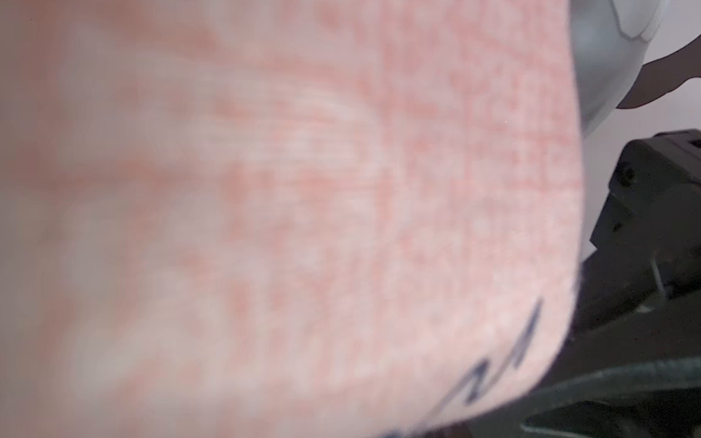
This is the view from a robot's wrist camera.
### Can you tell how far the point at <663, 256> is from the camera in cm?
9.9

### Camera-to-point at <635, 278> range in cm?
9.9

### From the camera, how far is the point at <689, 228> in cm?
10.2

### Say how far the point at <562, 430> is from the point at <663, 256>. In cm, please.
4.7

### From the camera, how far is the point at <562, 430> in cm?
10.3

